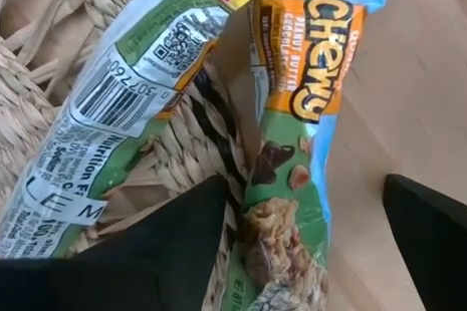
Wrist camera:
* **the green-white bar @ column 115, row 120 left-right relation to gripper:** left
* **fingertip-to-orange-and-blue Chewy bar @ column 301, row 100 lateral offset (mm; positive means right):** -4
